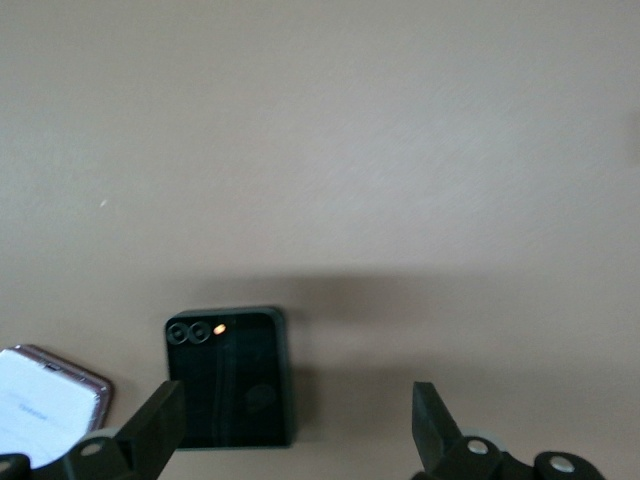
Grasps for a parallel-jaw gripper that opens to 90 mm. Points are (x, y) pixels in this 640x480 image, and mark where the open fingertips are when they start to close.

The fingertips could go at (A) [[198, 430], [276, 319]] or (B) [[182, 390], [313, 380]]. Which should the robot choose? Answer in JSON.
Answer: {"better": "B", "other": "too_narrow"}

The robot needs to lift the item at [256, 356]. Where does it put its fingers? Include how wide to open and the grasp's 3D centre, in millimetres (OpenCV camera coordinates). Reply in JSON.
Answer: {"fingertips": [[176, 384], [304, 361]], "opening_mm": 83, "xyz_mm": [-51, 79, 235]}

